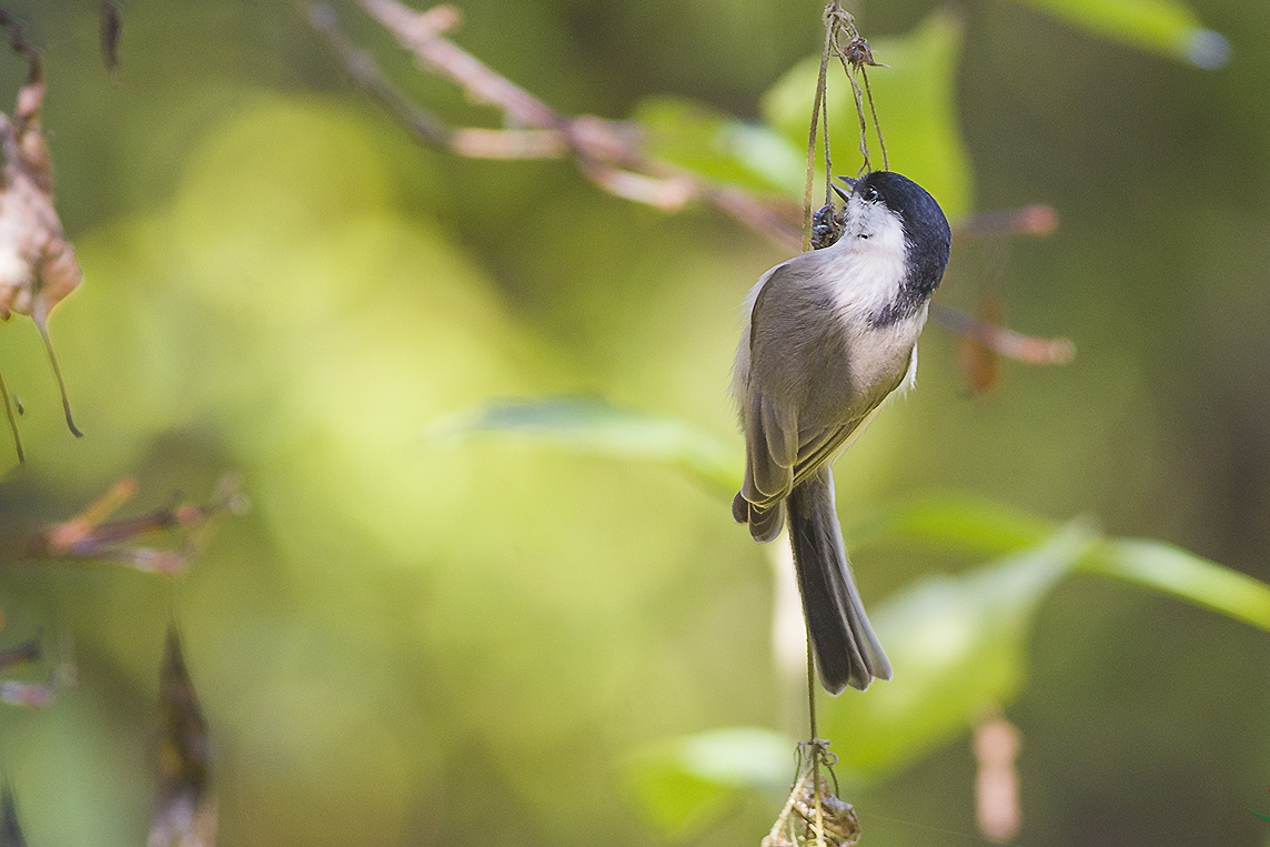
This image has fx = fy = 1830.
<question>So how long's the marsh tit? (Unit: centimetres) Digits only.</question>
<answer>10.0</answer>
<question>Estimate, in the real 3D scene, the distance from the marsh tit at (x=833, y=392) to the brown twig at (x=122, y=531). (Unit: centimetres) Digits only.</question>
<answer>16.8</answer>
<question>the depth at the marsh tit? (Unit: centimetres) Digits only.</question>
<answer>35.1</answer>
